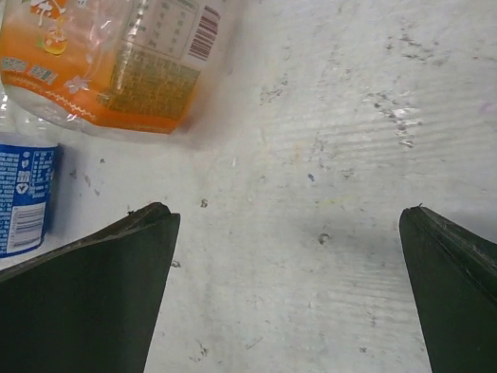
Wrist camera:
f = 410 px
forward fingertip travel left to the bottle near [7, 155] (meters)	0.088
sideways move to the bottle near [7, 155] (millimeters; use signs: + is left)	180
